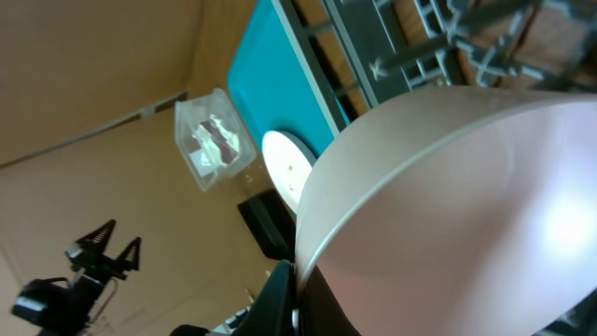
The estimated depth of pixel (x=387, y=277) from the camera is 5.9 in.
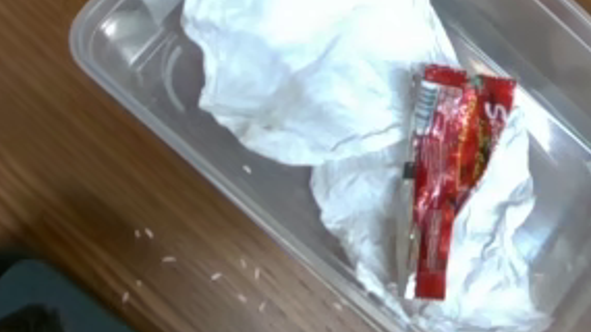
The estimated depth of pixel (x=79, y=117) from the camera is 16.1 in.
